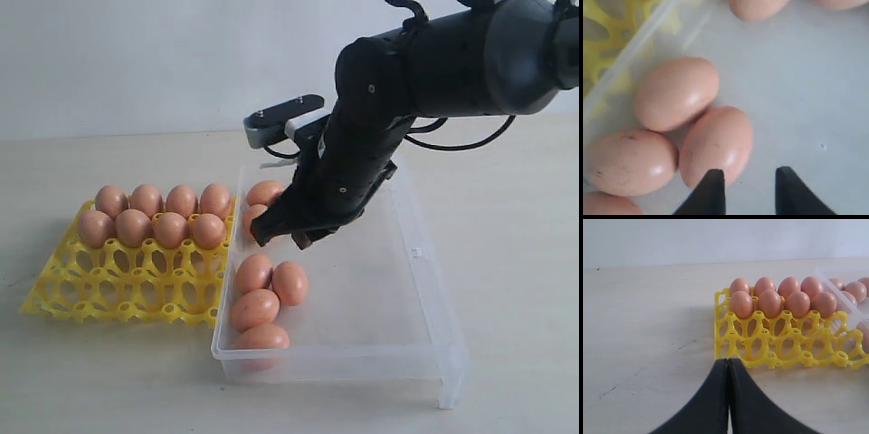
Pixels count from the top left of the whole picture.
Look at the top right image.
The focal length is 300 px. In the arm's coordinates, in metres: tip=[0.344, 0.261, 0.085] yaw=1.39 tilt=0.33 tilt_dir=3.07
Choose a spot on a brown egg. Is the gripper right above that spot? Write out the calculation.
Brown egg: pixel (716, 147)
Where the gripper would land: (749, 158)
Offset right in the image ~ -0.020 m
Offset up in the image ~ 0.009 m
Image right, in the arm's axes = (cos(yaw), sin(yaw)) = (cos(1.39), sin(1.39)) = (0.180, 0.984)
Image up, in the arm's axes = (-sin(yaw), cos(yaw)) = (-0.984, 0.180)
Move = offset right * image right + offset up * image up = -0.020 * (0.180, 0.984) + 0.009 * (-0.984, 0.180) = (-0.012, -0.018) m
Target = tip + move = (0.344, 0.261) + (-0.012, -0.018) = (0.332, 0.243) m
Length of the move = sqrt((-0.012)**2 + (-0.018)**2) = 0.022 m
Lined up (within 0.02 m)? 0.022 >= 0.02, so no
